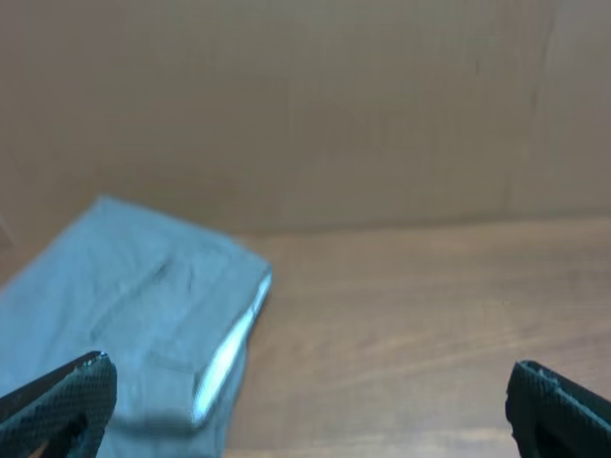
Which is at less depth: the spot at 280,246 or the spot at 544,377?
the spot at 544,377
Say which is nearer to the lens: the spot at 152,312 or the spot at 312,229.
the spot at 152,312
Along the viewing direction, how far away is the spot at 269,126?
around 23.0 inches
